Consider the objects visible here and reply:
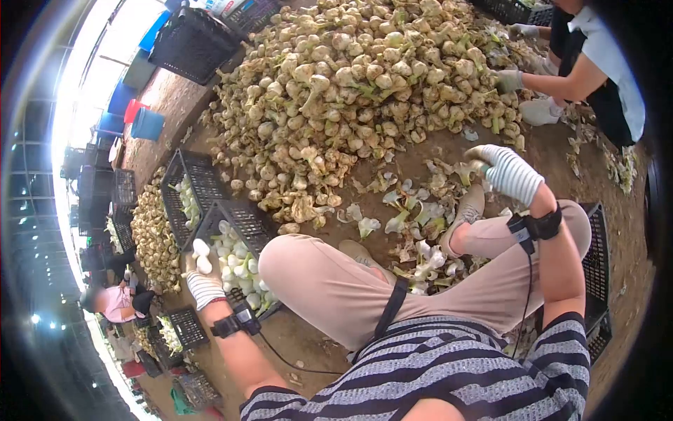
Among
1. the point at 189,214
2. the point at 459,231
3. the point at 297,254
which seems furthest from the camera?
the point at 189,214

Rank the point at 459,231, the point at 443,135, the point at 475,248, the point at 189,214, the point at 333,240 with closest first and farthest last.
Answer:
1. the point at 475,248
2. the point at 459,231
3. the point at 443,135
4. the point at 333,240
5. the point at 189,214

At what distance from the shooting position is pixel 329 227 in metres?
0.778

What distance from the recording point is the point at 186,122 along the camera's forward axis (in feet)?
3.502

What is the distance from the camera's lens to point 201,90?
3.193ft

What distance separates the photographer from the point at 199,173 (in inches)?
35.14

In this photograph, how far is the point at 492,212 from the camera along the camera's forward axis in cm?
59.8

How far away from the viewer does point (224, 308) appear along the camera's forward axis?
35.7 cm

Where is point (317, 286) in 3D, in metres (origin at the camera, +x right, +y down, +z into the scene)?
(-0.027, 0.126, 0.346)

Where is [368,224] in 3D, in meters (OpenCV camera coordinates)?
(0.117, 0.047, 0.733)

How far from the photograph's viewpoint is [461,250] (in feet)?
1.710

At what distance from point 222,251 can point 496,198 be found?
3.463 feet

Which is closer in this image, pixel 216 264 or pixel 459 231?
pixel 216 264

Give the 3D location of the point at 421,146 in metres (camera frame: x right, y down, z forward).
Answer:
(0.296, -0.217, 0.659)

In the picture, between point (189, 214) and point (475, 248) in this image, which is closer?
point (475, 248)

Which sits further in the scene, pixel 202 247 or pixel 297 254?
pixel 202 247

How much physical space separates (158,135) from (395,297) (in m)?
1.882

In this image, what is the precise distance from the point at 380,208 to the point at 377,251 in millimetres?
151

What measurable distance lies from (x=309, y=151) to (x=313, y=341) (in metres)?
0.756

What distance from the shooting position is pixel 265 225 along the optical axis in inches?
34.13

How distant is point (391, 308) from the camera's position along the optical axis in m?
0.393

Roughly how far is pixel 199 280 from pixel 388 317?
0.390m

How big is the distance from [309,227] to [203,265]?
452 mm
